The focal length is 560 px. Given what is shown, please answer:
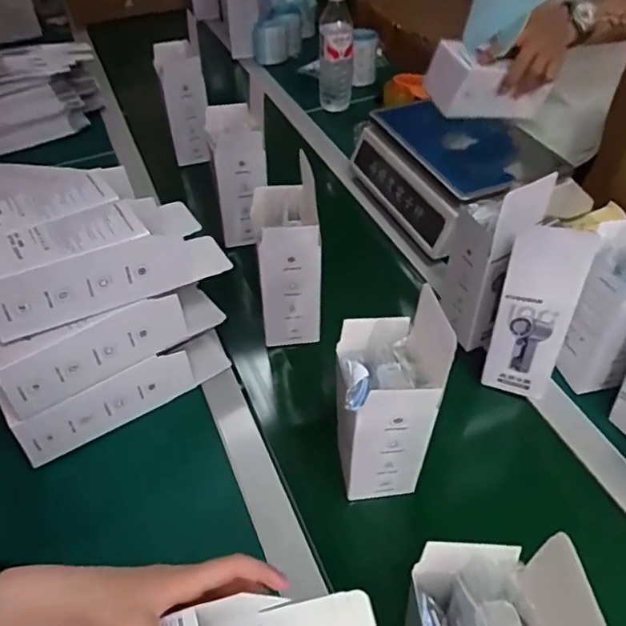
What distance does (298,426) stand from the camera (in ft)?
2.76

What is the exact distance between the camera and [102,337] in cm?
58.4

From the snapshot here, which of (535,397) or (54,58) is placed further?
(54,58)

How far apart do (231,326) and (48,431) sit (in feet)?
1.37

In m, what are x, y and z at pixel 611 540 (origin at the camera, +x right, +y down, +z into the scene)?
(0.351, 0.267, 0.658)

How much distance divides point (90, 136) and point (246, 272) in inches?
18.83

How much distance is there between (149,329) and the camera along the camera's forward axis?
0.62 m

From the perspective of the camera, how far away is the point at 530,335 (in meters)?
0.59

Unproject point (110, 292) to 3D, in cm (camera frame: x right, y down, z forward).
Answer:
(-20.6, -2.1, 57.2)

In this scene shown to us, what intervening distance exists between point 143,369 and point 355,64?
0.81 metres

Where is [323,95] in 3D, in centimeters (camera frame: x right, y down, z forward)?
(2.1, -45.9, 118.3)

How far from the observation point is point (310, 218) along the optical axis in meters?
0.59

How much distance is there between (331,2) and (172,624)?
101.3 centimetres

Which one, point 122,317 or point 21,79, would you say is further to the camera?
point 21,79

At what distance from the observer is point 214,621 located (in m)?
0.41

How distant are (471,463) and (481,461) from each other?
15mm

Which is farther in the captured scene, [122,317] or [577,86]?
[577,86]

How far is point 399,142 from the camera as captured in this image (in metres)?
0.93

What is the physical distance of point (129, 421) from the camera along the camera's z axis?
2.133 ft

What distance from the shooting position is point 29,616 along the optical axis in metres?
0.35

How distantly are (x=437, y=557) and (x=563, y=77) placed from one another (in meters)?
0.78

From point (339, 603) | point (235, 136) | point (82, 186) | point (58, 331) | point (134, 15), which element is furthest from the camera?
point (134, 15)

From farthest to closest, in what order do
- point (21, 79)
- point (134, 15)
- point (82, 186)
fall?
point (134, 15)
point (21, 79)
point (82, 186)
